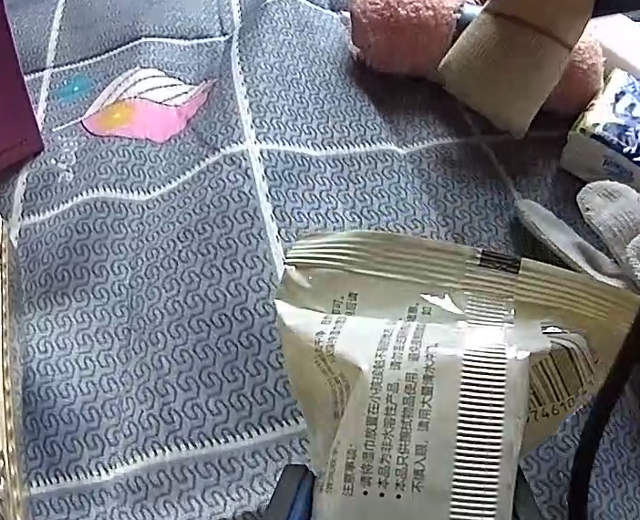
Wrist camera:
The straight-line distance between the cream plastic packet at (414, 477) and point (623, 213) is 13.6 cm.
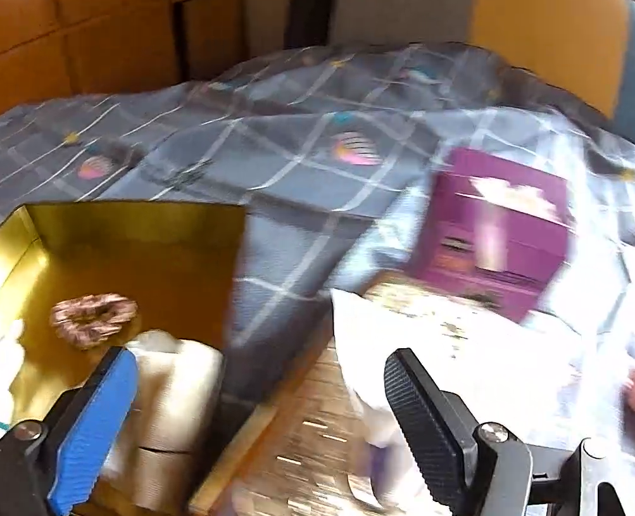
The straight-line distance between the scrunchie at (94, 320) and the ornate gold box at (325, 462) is 24.2 cm.
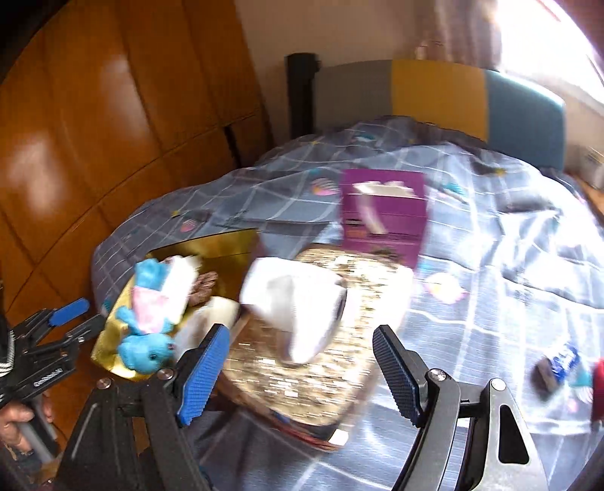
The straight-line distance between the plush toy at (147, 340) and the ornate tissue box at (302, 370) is 20.5 cm.
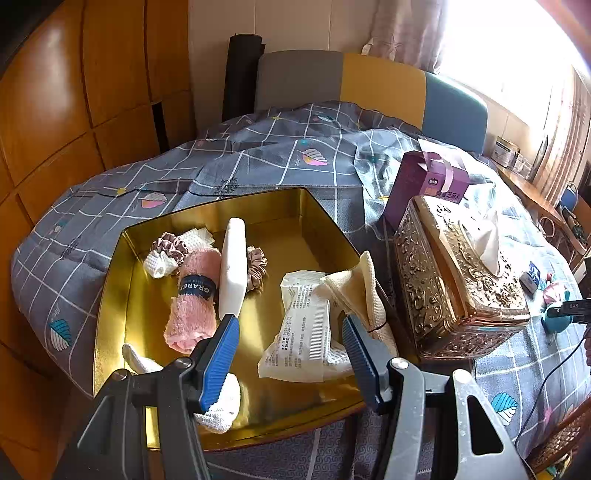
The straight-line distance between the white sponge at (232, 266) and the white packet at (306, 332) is 8.1 cm.
